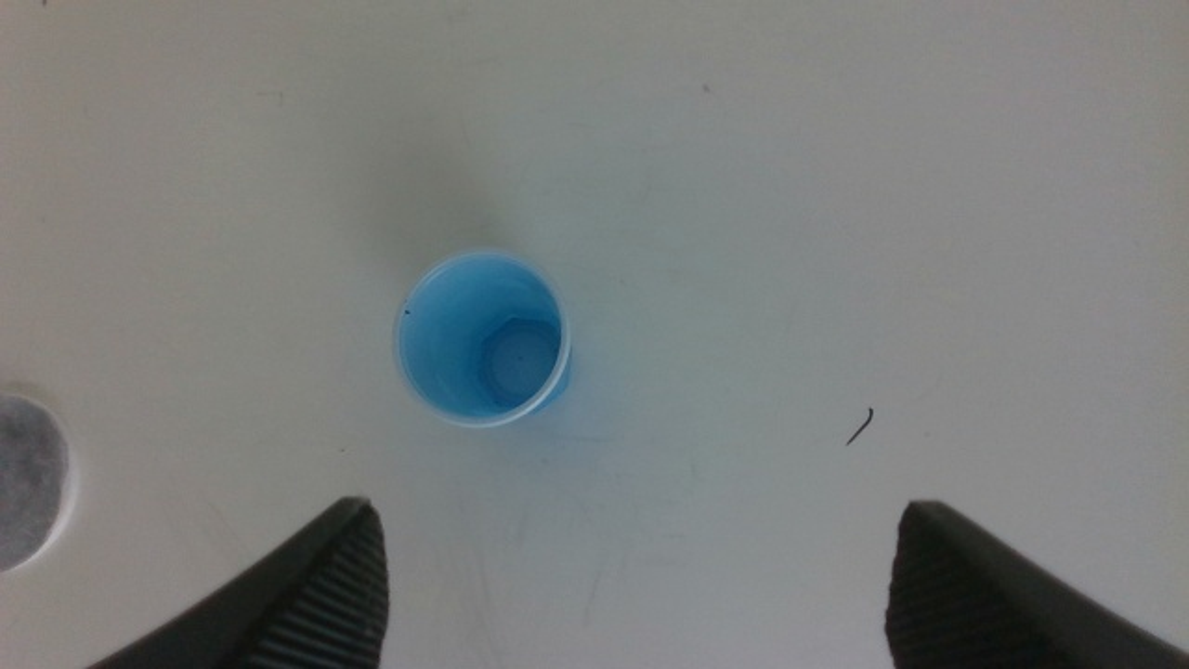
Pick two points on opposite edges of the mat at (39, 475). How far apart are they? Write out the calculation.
Physical span ~ 7.7 cm
Edge pixels: (39, 404), (39, 556)
Span in pixels = 556 - 404 = 152 px
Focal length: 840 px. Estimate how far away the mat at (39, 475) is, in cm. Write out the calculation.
Distance from the camera = focal length * physical span / span in pixels = 840 * 7.7 / 152 = 42.6 cm
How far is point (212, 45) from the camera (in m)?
0.453
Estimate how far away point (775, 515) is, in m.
0.386
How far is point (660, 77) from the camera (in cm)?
43.0
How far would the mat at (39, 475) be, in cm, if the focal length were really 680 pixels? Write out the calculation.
Distance from the camera = focal length * physical span / span in pixels = 680 * 7.7 / 152 = 34.4 cm
